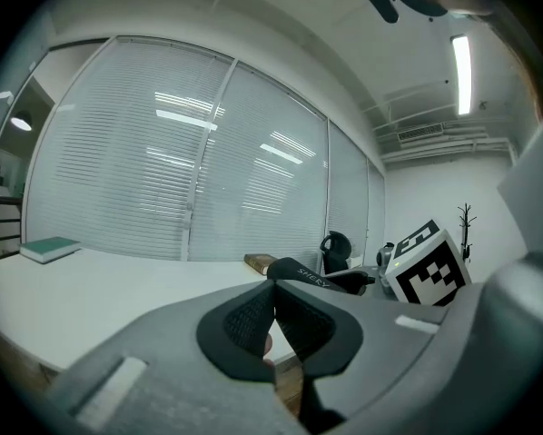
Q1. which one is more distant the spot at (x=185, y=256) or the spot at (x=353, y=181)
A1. Measured from the camera, the farther of the spot at (x=185, y=256) and the spot at (x=353, y=181) is the spot at (x=353, y=181).

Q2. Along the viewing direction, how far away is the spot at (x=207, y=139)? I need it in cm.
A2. The spot at (x=207, y=139) is at a depth of 69.1cm.

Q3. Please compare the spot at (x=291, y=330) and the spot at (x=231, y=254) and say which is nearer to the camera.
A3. Between the spot at (x=291, y=330) and the spot at (x=231, y=254), the one that comes first in depth is the spot at (x=291, y=330).

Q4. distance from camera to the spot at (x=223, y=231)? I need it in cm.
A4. The z-distance from the camera to the spot at (x=223, y=231) is 75.9cm.

